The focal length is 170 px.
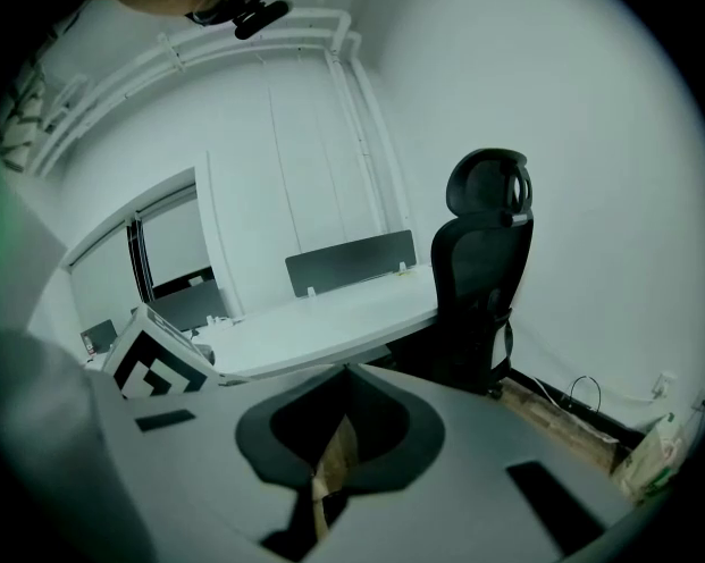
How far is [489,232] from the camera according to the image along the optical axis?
36.4 cm

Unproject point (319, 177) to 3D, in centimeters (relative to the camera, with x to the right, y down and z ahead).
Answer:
(-20.9, -66.5, 99.4)

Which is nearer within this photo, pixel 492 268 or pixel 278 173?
pixel 492 268

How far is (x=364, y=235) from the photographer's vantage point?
1128mm

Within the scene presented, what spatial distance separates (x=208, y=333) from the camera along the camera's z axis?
677mm

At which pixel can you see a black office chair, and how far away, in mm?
(483,291), 493 mm

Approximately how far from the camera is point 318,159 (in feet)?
3.194

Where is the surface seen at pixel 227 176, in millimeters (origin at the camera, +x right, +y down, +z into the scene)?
(-773, -654, 828)

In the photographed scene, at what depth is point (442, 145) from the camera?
827mm

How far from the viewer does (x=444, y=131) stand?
76.6 cm

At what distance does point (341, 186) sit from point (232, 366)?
1106 millimetres

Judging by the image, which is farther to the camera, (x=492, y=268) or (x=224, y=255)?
(x=224, y=255)

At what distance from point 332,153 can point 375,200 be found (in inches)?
17.33

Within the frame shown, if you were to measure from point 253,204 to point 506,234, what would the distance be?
1.210m

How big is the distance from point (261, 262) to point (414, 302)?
2.874 feet

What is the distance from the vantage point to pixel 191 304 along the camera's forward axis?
2.598ft

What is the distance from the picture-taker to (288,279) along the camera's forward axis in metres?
1.024

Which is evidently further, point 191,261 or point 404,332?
point 191,261
